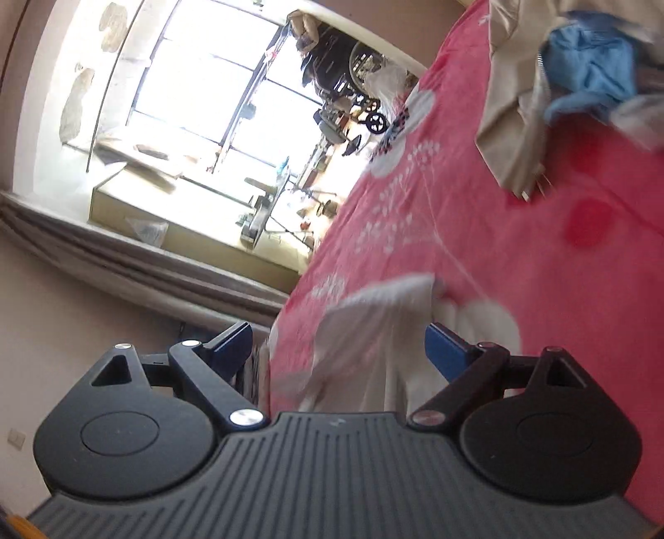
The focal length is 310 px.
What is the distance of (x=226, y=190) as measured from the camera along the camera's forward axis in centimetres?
258.1

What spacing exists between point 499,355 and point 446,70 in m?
0.50

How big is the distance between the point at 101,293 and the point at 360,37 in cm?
209.5

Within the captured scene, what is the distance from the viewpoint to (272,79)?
8.906 ft

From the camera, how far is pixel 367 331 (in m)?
0.31

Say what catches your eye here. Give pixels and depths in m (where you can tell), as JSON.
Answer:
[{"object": "crumpled blue cloth", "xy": [594, 71]}, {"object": "tan cloth", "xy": [511, 125], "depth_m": 0.248}]

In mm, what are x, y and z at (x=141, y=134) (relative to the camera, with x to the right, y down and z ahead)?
(-1909, -1219, 2416)

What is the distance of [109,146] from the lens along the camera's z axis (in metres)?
1.98

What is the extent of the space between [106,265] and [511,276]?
6.238ft

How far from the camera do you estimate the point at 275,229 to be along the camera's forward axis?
7.998 ft

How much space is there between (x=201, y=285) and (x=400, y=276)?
59.76 inches

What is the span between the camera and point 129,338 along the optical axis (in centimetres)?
144.0

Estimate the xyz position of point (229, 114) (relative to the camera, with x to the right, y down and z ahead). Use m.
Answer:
(-1.131, -1.520, 2.876)

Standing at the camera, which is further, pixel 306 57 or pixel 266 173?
pixel 266 173

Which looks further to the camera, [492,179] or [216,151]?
[216,151]

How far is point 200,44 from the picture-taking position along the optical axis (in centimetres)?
242.3

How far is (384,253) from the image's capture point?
15.91 inches

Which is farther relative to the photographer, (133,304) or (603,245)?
(133,304)
